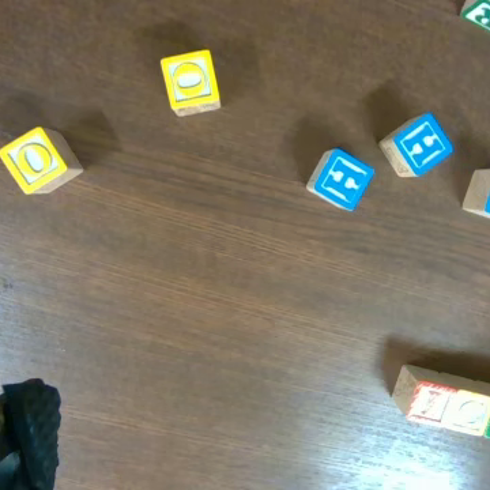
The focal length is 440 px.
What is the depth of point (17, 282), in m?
0.301
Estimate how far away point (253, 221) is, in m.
0.310
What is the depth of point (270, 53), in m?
0.296
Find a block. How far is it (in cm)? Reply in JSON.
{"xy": [40, 161], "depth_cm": 26.4}
